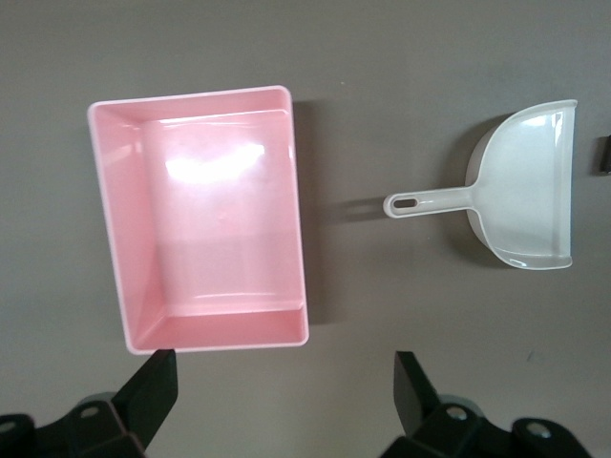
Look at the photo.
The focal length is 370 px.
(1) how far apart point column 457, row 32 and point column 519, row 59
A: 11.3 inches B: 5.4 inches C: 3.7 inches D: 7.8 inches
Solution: C: 3.7 inches
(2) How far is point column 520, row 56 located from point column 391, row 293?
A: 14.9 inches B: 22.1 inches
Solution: A: 14.9 inches
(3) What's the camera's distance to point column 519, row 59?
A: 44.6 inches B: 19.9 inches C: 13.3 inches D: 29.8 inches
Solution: B: 19.9 inches
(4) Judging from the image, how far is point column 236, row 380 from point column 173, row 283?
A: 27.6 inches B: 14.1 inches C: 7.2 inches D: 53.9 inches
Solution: C: 7.2 inches
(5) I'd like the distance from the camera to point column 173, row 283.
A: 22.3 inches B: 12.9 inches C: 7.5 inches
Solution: A: 22.3 inches
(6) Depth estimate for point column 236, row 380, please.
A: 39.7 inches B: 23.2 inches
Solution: B: 23.2 inches
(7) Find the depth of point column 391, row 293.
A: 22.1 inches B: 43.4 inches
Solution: A: 22.1 inches
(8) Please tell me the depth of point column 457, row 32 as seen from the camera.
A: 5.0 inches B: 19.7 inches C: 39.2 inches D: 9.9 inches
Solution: B: 19.7 inches
